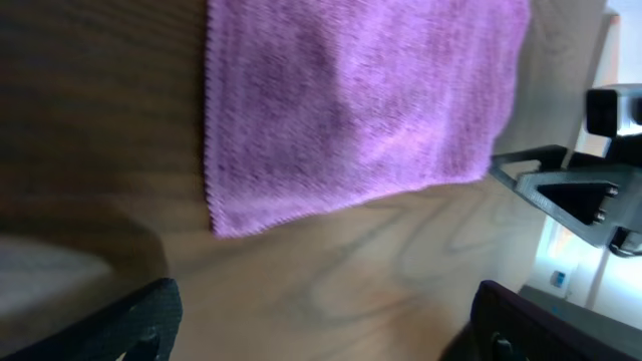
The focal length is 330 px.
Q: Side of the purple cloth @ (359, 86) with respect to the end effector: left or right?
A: right
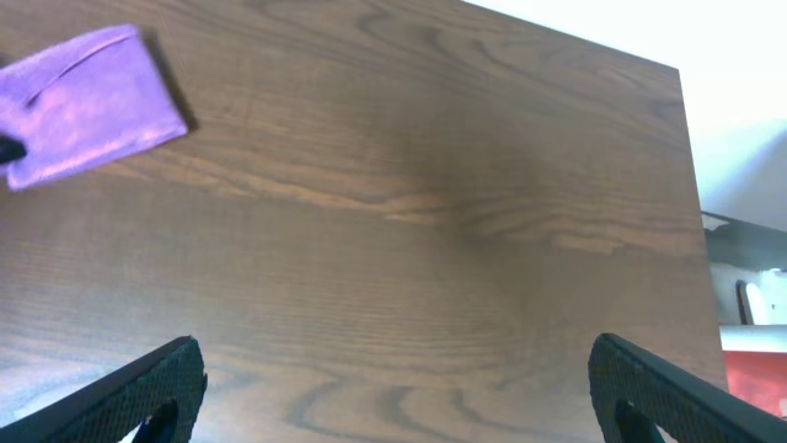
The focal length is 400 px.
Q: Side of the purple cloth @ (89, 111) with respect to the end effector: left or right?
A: left
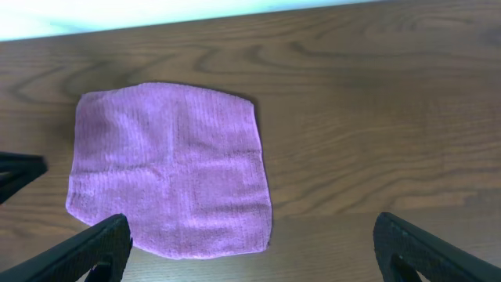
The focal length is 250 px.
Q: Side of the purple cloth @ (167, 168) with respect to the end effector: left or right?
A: left
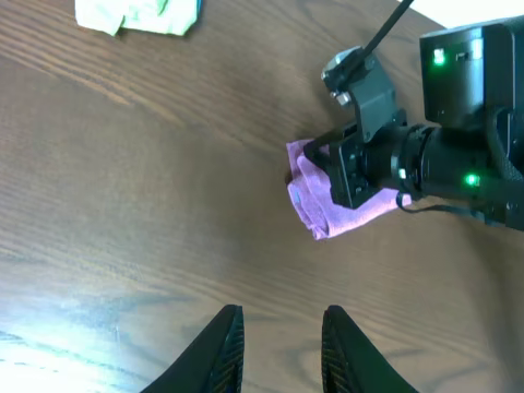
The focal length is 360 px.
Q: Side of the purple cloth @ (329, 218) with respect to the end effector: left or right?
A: right
